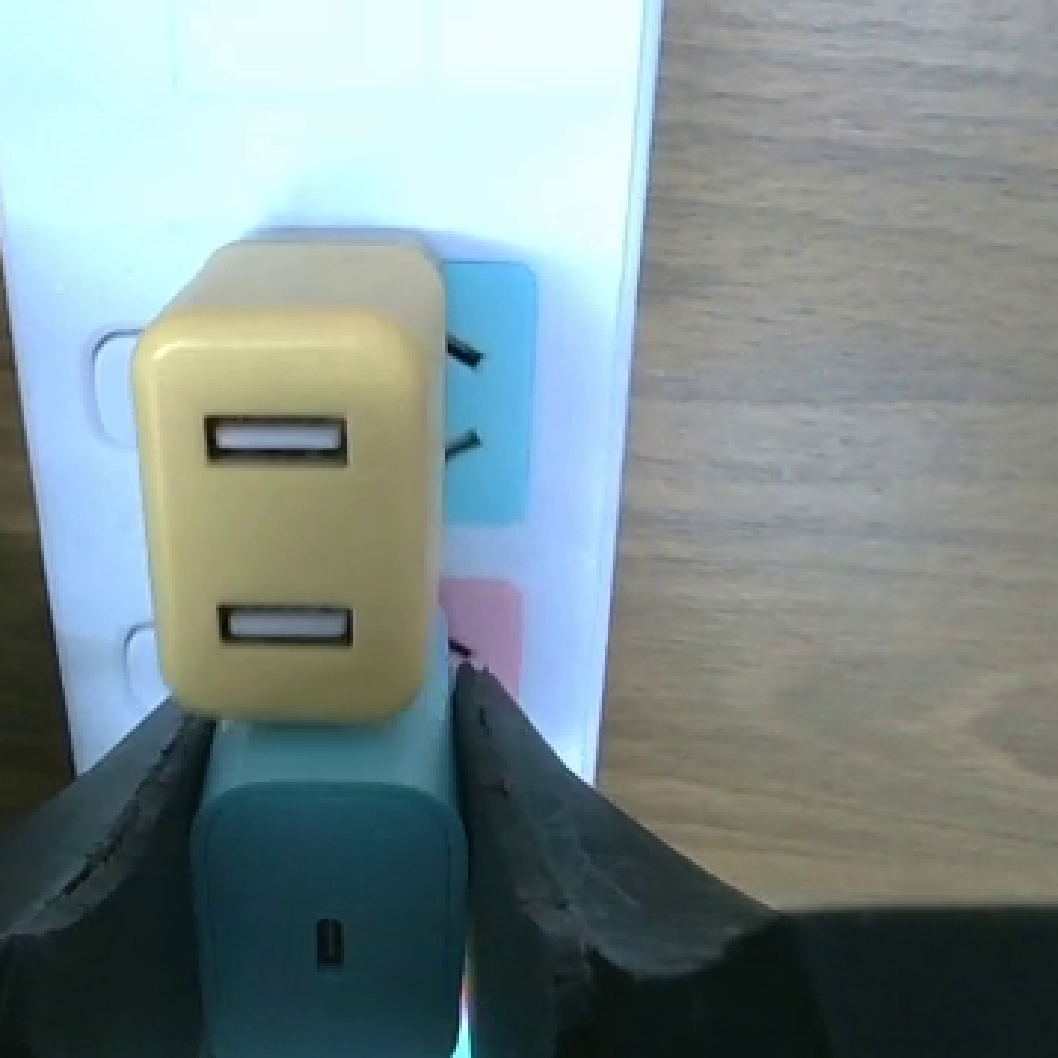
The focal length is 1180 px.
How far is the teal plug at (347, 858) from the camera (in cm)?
11.7
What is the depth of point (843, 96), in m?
0.154
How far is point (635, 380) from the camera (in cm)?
17.3
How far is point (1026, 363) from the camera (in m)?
0.167
